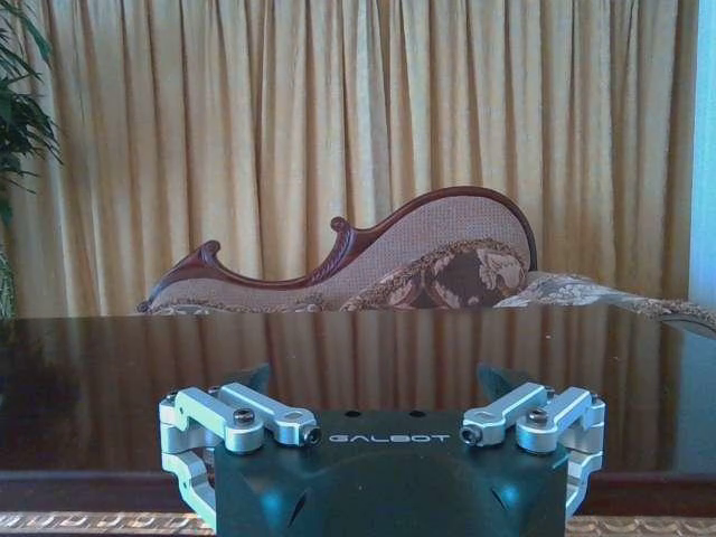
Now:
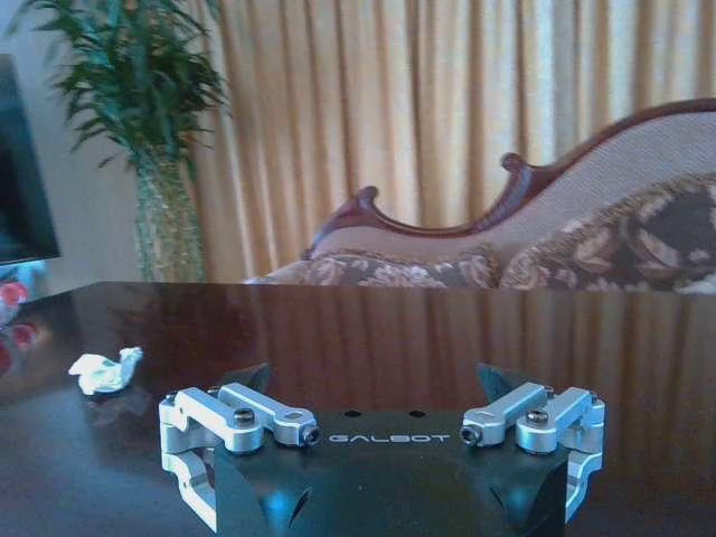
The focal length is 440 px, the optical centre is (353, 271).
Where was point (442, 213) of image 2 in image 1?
[280, 268]
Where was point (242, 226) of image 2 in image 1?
[66, 279]
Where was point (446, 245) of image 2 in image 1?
[284, 296]
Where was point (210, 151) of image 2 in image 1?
[32, 196]
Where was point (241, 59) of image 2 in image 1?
[76, 107]
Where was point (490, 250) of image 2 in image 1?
[322, 299]
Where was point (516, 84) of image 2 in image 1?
[343, 161]
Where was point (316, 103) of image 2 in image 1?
[158, 159]
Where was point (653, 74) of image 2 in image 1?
[443, 165]
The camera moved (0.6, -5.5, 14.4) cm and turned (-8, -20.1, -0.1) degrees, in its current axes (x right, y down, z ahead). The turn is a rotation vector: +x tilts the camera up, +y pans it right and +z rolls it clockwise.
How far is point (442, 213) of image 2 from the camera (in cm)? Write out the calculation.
Same point in image 1: (280, 268)
Lens distortion: small
Without the rotation = (280, 268) rotated by (8, 20.1, 0.1) degrees = (436, 205)
Disparity in y = 205 - 213 = -8 px, too small to triangulate
Depth by eye ~ 225.8 cm
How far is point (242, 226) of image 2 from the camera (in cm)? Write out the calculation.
Same point in image 1: (66, 279)
Lens distortion: small
Without the rotation = (66, 279) rotated by (8, 20.1, 0.1) degrees = (250, 220)
Disparity in x = 250 - 242 = 8 px, too small to triangulate
Depth by eye ~ 269.3 cm
